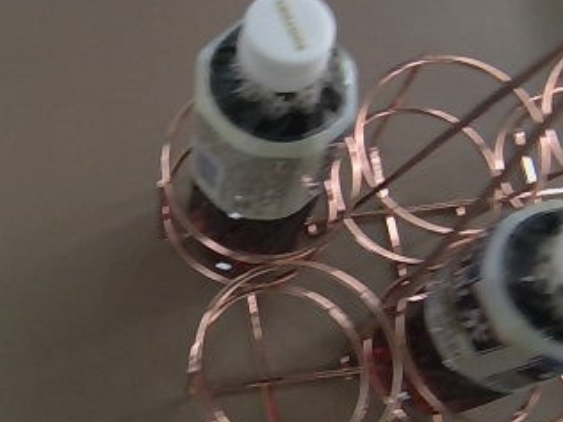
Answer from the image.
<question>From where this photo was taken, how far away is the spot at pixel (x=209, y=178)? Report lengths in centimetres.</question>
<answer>37.6</answer>
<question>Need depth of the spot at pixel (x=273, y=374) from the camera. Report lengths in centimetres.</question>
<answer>46.9</answer>
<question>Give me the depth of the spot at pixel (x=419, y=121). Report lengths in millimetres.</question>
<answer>527</answer>
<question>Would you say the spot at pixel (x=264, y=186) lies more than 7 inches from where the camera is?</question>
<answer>yes</answer>
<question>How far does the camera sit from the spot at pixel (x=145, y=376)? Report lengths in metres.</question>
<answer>0.456</answer>
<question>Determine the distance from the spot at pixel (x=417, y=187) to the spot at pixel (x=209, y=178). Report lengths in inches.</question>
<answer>7.1</answer>
